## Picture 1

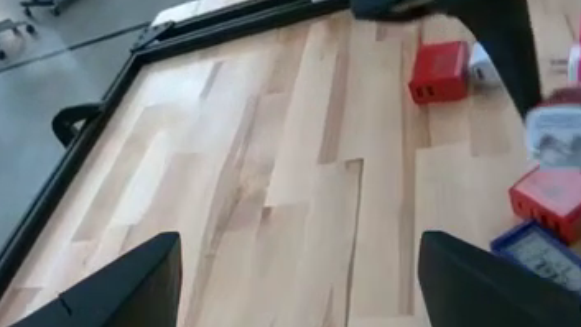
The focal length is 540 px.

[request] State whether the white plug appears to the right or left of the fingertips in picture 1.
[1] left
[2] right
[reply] 2
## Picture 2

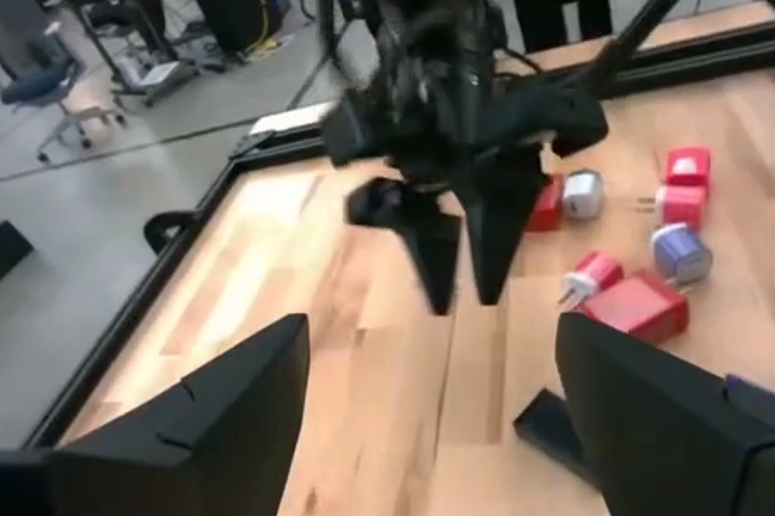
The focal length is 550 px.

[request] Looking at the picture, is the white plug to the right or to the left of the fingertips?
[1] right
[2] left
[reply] 1
